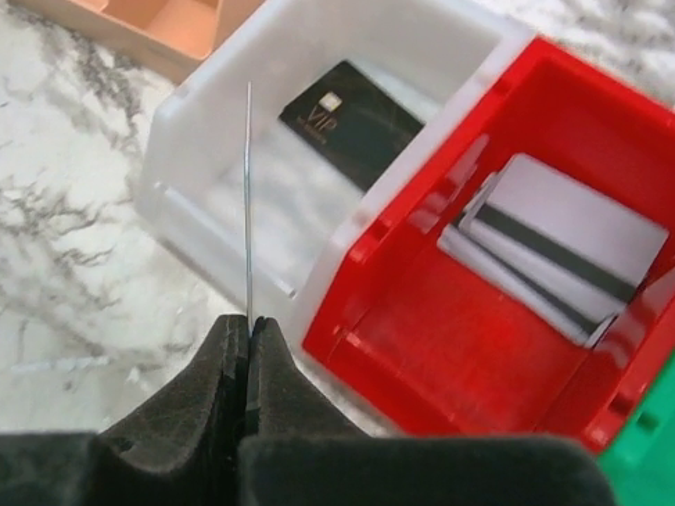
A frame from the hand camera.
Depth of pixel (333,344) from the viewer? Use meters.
around 0.279 meters
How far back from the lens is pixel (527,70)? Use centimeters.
around 28.1 centimeters
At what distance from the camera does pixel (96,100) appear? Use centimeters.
around 38.6 centimeters
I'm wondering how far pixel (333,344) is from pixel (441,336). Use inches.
around 2.7 inches
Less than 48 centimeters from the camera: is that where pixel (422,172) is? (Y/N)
Y
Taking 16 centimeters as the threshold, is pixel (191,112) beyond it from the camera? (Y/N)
Y
